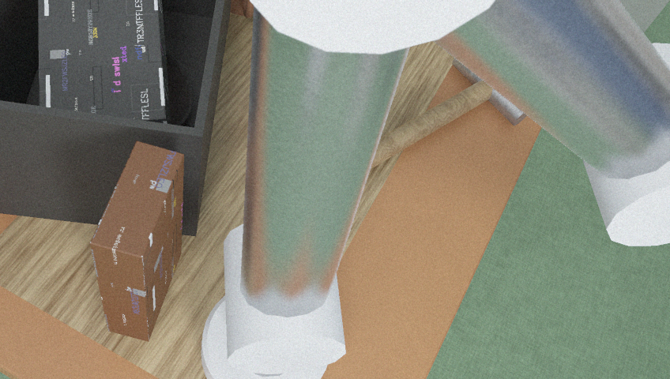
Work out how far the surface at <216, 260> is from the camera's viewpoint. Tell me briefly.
685 mm from the camera.

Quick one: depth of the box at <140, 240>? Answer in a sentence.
The box at <140, 240> sits about 492 mm away.

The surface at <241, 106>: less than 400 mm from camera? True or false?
false

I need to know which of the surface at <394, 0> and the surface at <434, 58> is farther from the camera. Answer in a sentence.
That would be the surface at <434, 58>.

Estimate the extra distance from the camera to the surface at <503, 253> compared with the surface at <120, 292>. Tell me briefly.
1303 mm behind.

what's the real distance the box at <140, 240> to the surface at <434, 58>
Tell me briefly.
515 mm or so.

